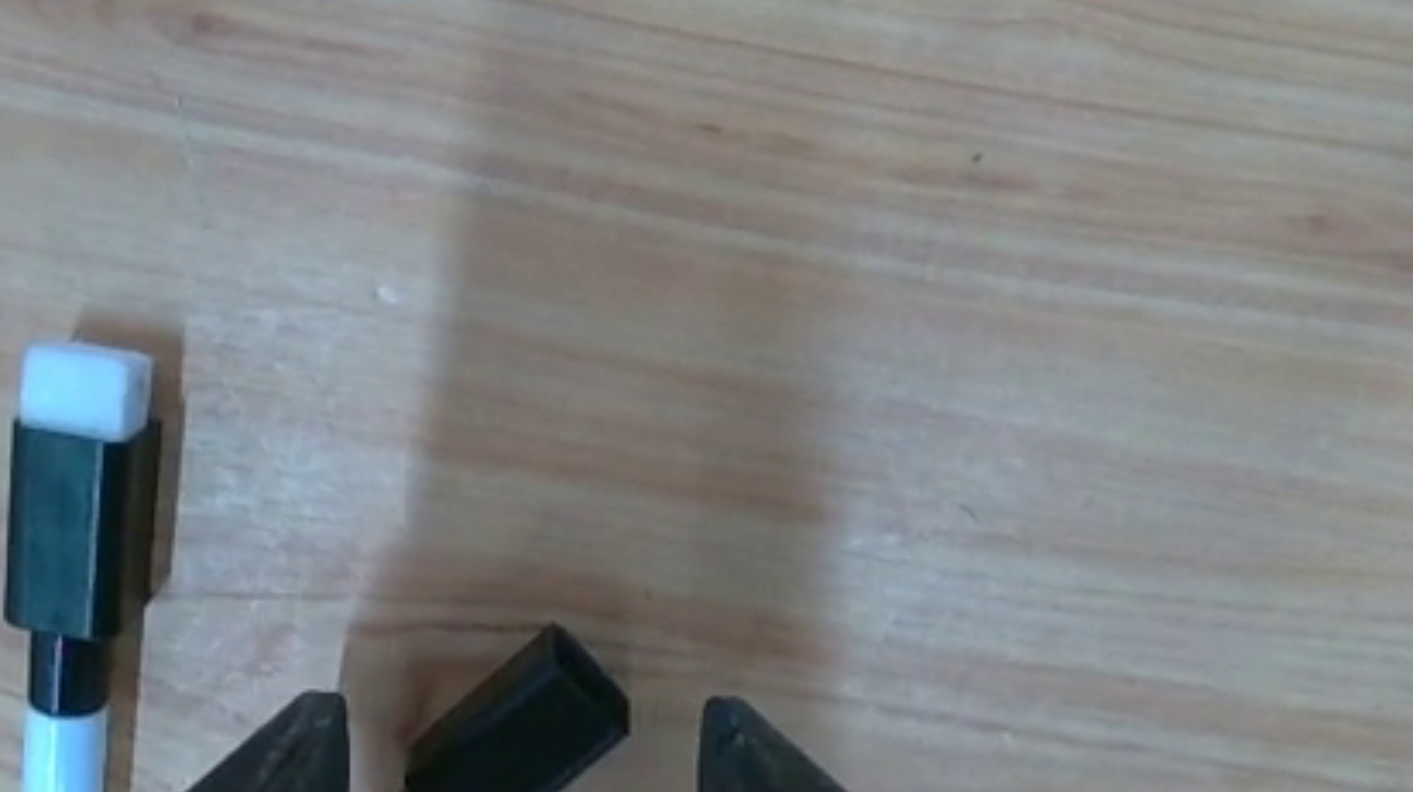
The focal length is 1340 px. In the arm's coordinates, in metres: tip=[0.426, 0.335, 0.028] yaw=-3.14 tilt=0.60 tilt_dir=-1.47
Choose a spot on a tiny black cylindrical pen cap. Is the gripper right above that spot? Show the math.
Tiny black cylindrical pen cap: pixel (547, 714)
Spot straight below the gripper: (474, 725)
Offset right in the picture ≈ 0.009 m
Offset up in the picture ≈ 0.003 m
Picture right, in the arm's axes = (cos(yaw), sin(yaw)) = (cos(-3.14), sin(-3.14)) = (-1.000, -0.002)
Picture up, in the arm's axes = (-sin(yaw), cos(yaw)) = (0.002, -1.000)
Move = offset right × picture right + offset up × picture up = 0.009 × (-1.000, -0.002) + 0.003 × (0.002, -1.000) = (-0.009, -0.003) m
Target = tip + move = (0.426, 0.335) + (-0.009, -0.003) = (0.417, 0.332) m
Length of the move = √((-0.009)² + (-0.003)²) = 0.009 m
Lined up (within 0.02 m)? 0.009 < 0.02, so yes
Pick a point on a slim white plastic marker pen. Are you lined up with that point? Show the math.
Slim white plastic marker pen: pixel (87, 430)
Spot straight below the gripper: (474, 725)
Offset right in the picture ≈ -0.039 m
Offset up in the picture ≈ 0.033 m
Picture right, in the arm's axes = (cos(yaw), sin(yaw)) = (cos(-3.14), sin(-3.14)) = (-1.000, -0.002)
Picture up, in the arm's axes = (-sin(yaw), cos(yaw)) = (0.002, -1.000)
Move = offset right × picture right + offset up × picture up = -0.039 × (-1.000, -0.002) + 0.033 × (0.002, -1.000) = (0.039, -0.033) m
Target = tip + move = (0.426, 0.335) + (0.039, -0.033) = (0.465, 0.302) m
Length of the move = √(0.039² + (-0.033)²) = 0.051 m
Lined up (within 0.02 m)? 0.051 ≥ 0.02, so no
